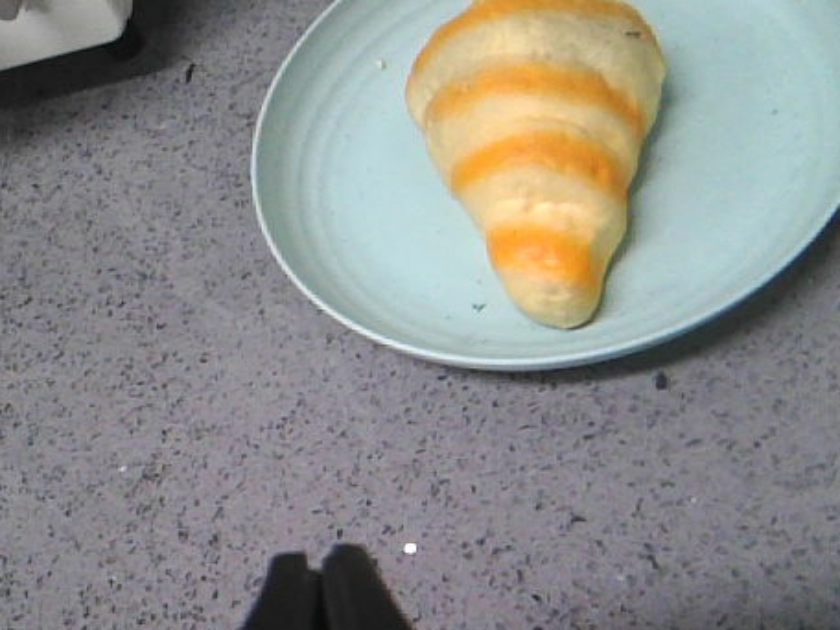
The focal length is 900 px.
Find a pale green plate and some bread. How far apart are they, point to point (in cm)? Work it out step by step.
Pale green plate: at (360, 188), depth ≈ 33.9 cm
Bread: at (540, 124), depth ≈ 27.6 cm
Offset across the image ≈ 5.3 cm
Depth offset = 33.9 − 27.6 = 6.3 cm
Total distance = √(offset across the image² + depth offset²) = √(5.3² + 6.3²) = 8.2 cm
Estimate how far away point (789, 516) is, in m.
0.242
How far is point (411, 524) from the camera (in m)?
0.272
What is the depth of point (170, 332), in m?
0.336
